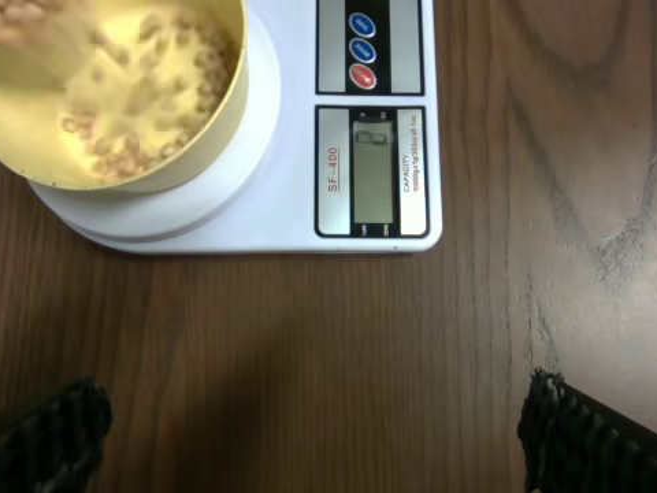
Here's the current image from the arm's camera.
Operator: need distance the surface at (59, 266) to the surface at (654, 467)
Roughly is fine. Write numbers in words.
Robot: twenty-seven centimetres
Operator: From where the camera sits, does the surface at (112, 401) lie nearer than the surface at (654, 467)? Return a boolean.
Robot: false
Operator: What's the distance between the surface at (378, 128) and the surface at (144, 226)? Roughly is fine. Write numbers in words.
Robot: twelve centimetres
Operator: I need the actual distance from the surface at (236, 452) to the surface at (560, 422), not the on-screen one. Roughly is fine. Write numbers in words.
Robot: seventeen centimetres
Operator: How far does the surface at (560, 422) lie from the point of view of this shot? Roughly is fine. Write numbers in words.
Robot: nine centimetres
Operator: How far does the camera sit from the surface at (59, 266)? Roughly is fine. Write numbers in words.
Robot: twenty-five centimetres
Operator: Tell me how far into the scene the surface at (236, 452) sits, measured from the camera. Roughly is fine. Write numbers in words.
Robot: twenty-two centimetres
